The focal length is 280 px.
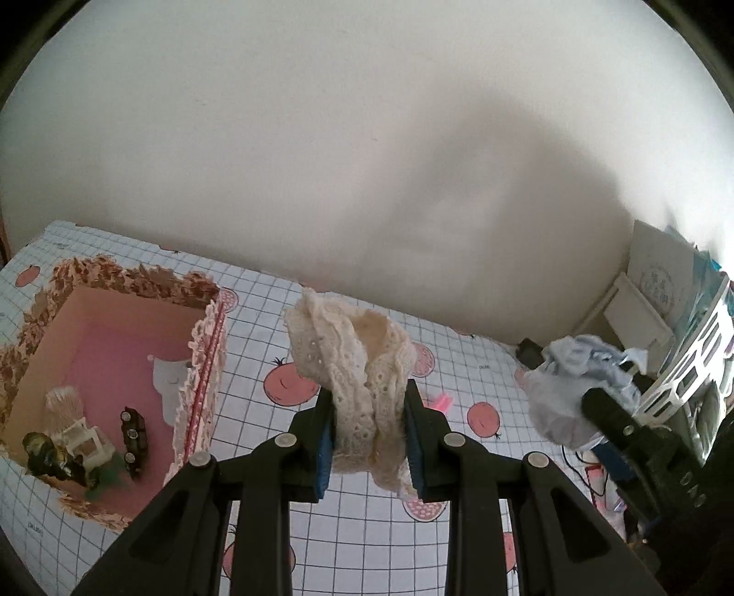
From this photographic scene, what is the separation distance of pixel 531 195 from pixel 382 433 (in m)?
0.493

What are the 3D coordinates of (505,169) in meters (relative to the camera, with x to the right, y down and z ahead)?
(0.234, -0.243, 0.381)

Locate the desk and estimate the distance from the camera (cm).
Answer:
(257, 349), 35.0 cm

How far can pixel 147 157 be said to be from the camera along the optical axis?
35.0 cm

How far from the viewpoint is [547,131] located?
321 millimetres

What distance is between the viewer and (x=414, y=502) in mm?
267

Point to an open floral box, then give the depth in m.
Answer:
(202, 367), 0.209 m

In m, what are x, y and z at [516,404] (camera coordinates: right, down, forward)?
(0.272, 0.160, 0.437)

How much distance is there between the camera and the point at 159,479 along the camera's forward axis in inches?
7.25

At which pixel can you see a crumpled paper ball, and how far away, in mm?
(569,390), 133 mm

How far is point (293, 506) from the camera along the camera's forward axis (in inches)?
8.91

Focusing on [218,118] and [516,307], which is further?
[516,307]

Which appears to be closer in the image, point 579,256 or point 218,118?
point 218,118

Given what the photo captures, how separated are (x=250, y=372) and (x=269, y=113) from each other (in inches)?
15.02

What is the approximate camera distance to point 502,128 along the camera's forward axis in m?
0.335

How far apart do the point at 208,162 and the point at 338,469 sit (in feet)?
1.632

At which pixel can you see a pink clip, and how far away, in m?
[442, 402], 0.362 m

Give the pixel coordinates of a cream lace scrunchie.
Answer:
(358,362)

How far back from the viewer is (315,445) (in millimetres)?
76

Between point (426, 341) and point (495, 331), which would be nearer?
point (426, 341)

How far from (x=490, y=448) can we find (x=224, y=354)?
1.266 ft

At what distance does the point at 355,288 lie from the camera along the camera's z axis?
0.544 meters
